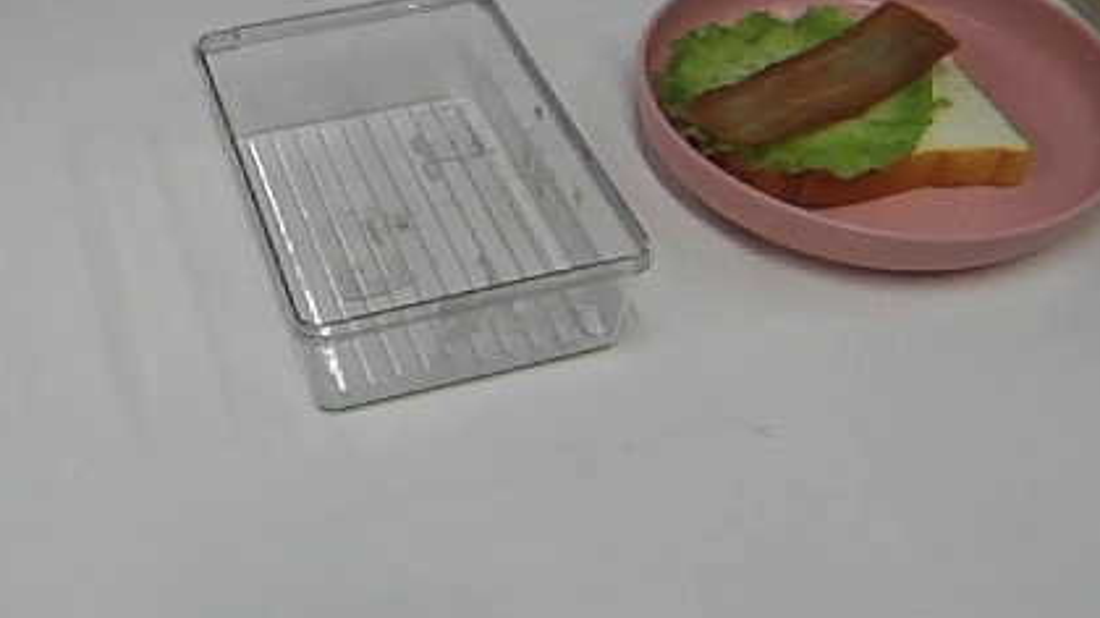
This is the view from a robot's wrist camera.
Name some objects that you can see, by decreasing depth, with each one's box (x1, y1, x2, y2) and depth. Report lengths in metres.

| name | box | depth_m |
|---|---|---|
| green lettuce leaf | [655, 5, 935, 178] | 0.576 |
| bacon strip | [681, 3, 959, 149] | 0.557 |
| bread slice | [718, 58, 1032, 207] | 0.542 |

